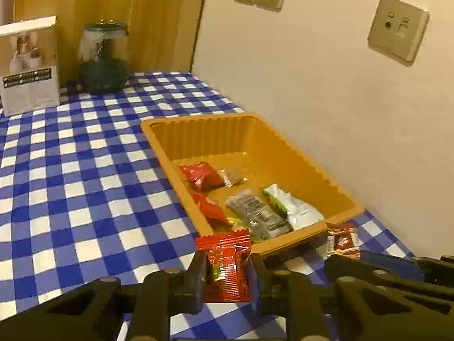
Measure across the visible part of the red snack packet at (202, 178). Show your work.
True size ≈ 3.9 cm
Opposite edges: (199, 162), (205, 190)
Size in the image = sqrt((205 - 199)^2 + (190 - 162)^2) = 29 px
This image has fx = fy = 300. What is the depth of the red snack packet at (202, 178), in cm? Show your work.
Depth = focal length * true size / size in the image = 300 * 3.9 / 29 = 40.3 cm
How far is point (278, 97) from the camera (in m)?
0.580
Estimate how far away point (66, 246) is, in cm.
29.5
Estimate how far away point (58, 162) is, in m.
0.406
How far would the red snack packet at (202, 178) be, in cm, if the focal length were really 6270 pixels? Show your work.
Depth = focal length * true size / size in the image = 6270 * 3.9 / 29 = 843.2 cm
